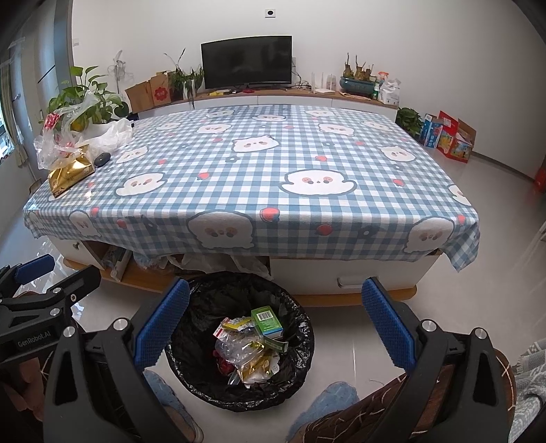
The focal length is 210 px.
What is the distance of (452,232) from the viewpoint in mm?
279

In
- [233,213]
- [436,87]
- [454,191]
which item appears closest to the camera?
[233,213]

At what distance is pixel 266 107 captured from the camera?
690 millimetres

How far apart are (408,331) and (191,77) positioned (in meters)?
1.97

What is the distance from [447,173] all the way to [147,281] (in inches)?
81.29

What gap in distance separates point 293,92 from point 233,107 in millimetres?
961

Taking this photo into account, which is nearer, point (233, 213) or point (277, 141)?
point (233, 213)

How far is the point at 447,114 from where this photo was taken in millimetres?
1398

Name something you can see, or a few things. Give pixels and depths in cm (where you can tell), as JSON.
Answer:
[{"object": "bin", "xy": [237, 341], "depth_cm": 44.1}, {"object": "grey patterned fabric", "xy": [530, 376]}]

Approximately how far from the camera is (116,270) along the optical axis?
0.52m

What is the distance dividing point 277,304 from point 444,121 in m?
2.29

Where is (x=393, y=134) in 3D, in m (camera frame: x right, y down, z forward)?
(0.362, -0.262, 0.534)

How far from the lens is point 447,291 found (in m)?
0.63

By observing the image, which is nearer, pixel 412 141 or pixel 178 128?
pixel 412 141

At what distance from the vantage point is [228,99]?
1458mm

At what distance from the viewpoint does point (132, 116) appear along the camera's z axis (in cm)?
150.0

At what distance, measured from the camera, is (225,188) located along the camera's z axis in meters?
0.33

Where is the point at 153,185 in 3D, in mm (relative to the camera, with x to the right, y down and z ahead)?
(-224, -66, 352)
